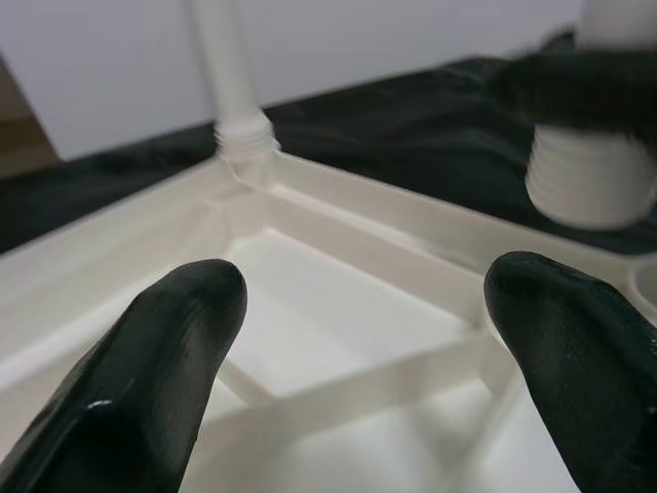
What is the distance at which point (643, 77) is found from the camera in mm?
115

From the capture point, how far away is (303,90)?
0.529m

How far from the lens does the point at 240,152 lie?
0.318 meters

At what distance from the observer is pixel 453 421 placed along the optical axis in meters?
0.171

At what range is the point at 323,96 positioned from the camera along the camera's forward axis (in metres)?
0.558

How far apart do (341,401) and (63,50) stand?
17.04 inches

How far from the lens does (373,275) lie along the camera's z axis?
253 mm

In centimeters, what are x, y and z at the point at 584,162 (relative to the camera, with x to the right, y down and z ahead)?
(8.6, -2.8, 14.2)

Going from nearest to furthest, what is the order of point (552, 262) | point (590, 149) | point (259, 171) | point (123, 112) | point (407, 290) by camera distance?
1. point (552, 262)
2. point (590, 149)
3. point (407, 290)
4. point (259, 171)
5. point (123, 112)

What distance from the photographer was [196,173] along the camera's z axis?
311mm

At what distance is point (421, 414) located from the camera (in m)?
0.176

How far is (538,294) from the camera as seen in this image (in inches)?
3.16

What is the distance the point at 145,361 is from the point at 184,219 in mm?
258

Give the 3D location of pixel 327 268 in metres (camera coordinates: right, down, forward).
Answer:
(-0.003, 0.016, 0.270)

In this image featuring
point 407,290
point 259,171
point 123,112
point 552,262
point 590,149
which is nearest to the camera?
point 552,262

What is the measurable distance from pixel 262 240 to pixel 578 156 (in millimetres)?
216

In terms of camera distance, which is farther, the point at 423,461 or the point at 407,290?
the point at 407,290

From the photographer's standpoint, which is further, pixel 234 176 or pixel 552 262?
pixel 234 176

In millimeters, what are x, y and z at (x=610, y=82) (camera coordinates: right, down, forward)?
(80, -46, 119)

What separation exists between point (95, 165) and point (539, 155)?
0.460 m

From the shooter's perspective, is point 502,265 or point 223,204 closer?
point 502,265

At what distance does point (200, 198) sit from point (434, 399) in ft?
0.720

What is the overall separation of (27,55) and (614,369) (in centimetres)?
51.3
